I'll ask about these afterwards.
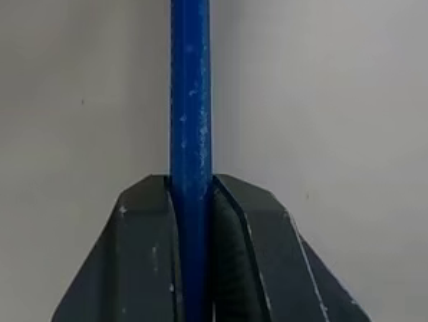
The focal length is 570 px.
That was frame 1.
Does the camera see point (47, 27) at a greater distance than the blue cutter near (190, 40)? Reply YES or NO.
YES
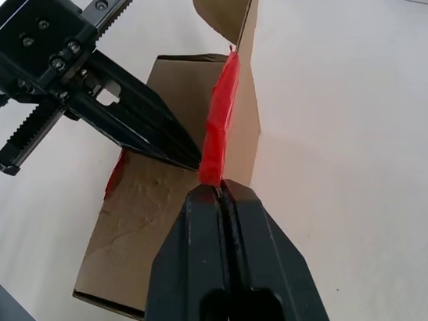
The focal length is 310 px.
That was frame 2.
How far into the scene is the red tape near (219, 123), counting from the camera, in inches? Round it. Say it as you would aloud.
four inches
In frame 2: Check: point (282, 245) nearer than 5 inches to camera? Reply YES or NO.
YES
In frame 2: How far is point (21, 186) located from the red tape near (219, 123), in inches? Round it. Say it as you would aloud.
eleven inches
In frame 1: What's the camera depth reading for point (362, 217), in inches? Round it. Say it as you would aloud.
four inches
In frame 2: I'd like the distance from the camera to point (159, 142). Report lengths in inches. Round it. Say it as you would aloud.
six inches
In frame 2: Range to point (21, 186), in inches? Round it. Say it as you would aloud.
eleven inches
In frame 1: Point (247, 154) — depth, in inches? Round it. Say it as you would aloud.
four inches
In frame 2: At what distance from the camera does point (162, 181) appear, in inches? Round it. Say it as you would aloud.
six inches
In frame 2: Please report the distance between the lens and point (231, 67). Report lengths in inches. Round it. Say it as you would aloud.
four inches
